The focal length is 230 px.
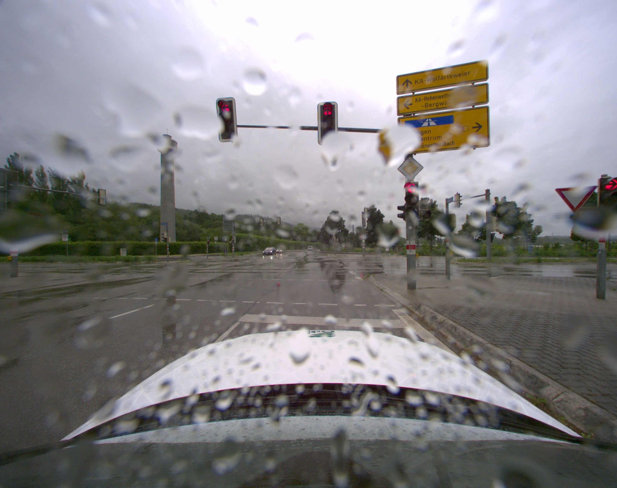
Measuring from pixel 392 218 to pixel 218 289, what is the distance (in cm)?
656

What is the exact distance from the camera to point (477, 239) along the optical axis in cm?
5046

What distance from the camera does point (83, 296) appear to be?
7436mm

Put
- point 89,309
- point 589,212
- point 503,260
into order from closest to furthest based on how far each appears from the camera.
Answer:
point 89,309
point 503,260
point 589,212

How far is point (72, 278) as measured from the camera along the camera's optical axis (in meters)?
12.8

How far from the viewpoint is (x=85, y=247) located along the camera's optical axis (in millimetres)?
39932

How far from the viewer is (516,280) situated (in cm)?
925

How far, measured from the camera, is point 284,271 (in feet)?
44.9

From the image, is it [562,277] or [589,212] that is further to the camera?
[589,212]

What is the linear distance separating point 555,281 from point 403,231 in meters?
6.43

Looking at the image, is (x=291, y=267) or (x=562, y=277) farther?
(x=291, y=267)

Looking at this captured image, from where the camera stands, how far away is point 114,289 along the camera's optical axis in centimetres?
855

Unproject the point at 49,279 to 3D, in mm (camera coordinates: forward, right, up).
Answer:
(11888, -13570, -1880)

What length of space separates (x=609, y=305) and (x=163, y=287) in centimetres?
1315

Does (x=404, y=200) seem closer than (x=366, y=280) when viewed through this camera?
Yes

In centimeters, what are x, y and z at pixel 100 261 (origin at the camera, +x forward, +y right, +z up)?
(2643, -2433, -216)

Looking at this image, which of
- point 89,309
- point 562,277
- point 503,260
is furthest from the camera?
point 503,260

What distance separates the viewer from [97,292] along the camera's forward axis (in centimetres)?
800

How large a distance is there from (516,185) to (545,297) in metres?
3.45

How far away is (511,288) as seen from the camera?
7510 millimetres

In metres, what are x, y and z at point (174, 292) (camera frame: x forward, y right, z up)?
(7.62, -4.57, -1.64)

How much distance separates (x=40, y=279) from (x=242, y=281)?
11.4 meters

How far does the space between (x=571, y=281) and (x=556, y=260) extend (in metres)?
11.2
